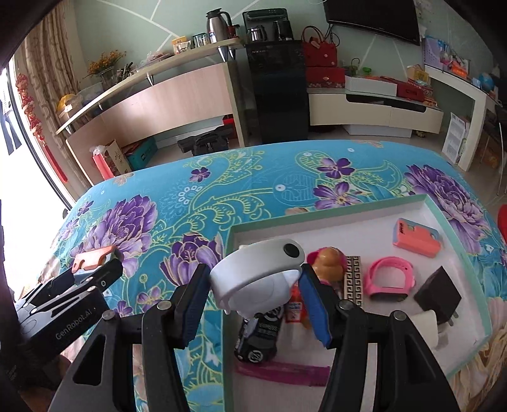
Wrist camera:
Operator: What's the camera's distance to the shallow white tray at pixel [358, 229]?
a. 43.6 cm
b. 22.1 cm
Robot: b. 22.1 cm
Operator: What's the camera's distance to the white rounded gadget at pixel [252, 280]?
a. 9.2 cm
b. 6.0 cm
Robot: a. 9.2 cm
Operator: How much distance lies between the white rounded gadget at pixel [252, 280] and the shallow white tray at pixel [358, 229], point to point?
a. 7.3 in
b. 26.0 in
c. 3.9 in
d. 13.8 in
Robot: a. 7.3 in
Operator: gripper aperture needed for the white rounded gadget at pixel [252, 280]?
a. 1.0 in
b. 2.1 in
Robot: b. 2.1 in
